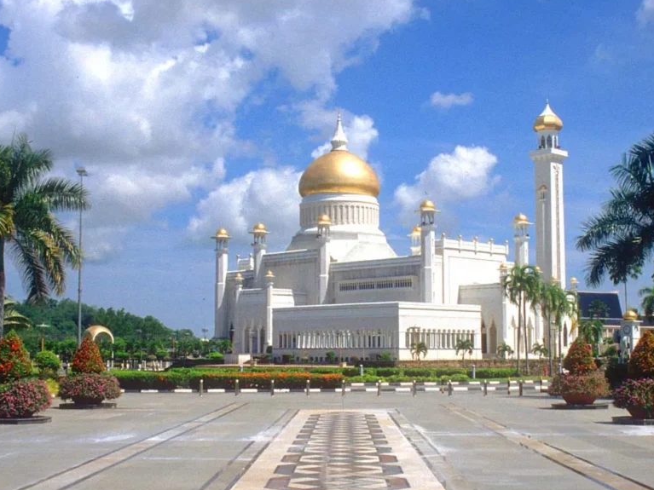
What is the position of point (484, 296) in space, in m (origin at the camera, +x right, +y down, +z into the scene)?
(12.25, 4.04, 76.33)

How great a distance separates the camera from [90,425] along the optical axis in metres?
22.4

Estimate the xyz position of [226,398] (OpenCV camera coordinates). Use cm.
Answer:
(-364, 556, 3578)

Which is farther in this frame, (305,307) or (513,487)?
(305,307)

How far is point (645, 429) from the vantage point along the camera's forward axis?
68.2 ft

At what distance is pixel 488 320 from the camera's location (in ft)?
247

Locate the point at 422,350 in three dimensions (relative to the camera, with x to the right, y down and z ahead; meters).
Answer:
(6.58, 7.28, 67.75)

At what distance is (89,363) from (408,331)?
42.6 m

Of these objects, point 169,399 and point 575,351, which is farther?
point 169,399

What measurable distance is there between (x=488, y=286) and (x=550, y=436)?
57.5 metres

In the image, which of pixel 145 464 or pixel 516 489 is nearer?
pixel 516 489

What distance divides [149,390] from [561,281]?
42.1 metres

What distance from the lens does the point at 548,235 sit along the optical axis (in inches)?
2941

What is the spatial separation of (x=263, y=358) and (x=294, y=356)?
8.22 ft

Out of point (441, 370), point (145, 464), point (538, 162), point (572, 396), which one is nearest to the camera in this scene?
point (145, 464)

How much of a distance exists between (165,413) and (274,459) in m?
12.1

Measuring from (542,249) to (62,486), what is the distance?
6544 cm

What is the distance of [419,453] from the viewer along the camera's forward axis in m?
16.3

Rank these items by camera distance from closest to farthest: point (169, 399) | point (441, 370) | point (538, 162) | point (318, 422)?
point (318, 422) < point (169, 399) < point (441, 370) < point (538, 162)

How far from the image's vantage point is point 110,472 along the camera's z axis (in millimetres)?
13999

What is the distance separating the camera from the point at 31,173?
99.5 ft

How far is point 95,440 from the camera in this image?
61.8ft

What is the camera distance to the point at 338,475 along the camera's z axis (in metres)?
13.5
